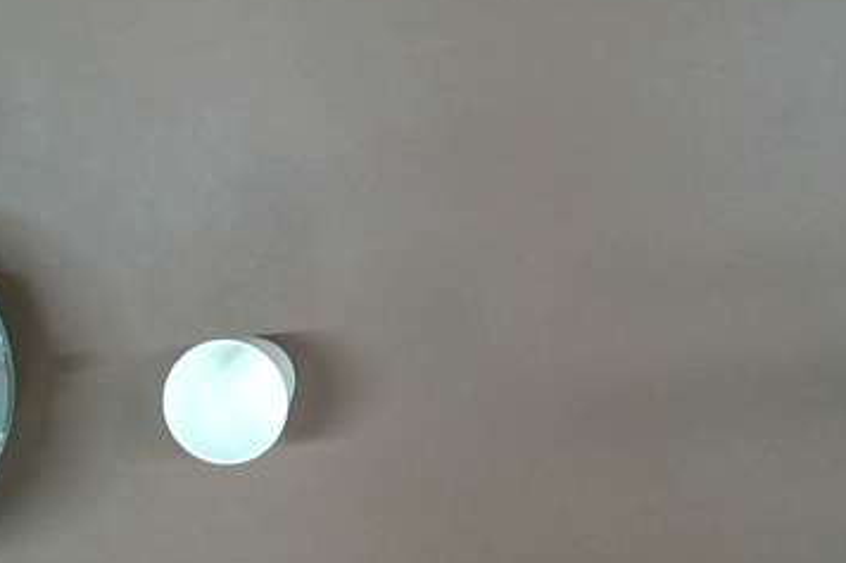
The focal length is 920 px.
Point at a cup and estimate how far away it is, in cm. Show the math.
Pixel: (231, 388)
Opposite edges: (162, 401), (288, 401)
Apparent size = 288 - 162 = 126 px
Actual size: about 7.6 cm
Distance = focal length * actual size / apparent size = 920 * 7.6 / 126 = 55.5 cm
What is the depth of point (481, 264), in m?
0.629
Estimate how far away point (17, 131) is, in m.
0.622
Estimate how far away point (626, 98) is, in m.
0.615
